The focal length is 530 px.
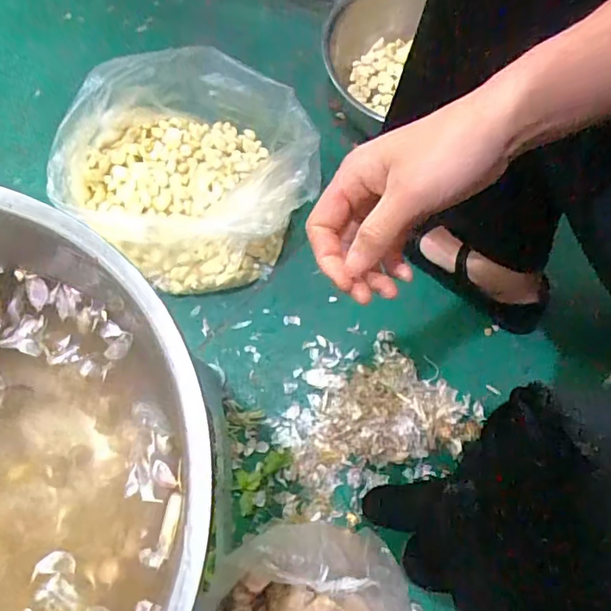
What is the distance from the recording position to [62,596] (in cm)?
25.6

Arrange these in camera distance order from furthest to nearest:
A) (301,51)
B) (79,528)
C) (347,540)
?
(301,51), (347,540), (79,528)

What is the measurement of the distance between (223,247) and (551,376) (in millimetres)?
441

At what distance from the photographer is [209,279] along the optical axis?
654 millimetres

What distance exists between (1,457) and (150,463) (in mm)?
93

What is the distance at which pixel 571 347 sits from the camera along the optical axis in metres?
0.662

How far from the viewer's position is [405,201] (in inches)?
10.73

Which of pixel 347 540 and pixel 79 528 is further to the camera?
pixel 347 540

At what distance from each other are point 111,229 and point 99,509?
1.360ft

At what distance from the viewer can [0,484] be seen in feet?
0.974

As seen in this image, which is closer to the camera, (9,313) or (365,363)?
(9,313)

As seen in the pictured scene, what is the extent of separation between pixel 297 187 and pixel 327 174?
177 mm

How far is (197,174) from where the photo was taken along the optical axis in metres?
0.690

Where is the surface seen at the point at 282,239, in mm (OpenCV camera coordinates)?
(-30, -84, 672)

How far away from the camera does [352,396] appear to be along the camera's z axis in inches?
24.26

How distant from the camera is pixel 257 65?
823mm

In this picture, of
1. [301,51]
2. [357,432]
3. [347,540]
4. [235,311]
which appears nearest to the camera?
[347,540]

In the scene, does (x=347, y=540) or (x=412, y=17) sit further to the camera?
(x=412, y=17)

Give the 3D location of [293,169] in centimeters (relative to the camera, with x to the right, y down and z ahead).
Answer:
(-1.4, -16.3, 63.0)

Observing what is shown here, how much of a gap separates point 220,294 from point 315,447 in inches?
8.78

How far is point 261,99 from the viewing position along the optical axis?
0.672 metres

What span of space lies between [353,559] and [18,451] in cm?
36.7

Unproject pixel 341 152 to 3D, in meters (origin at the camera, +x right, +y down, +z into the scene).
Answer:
(0.052, -0.222, 0.763)
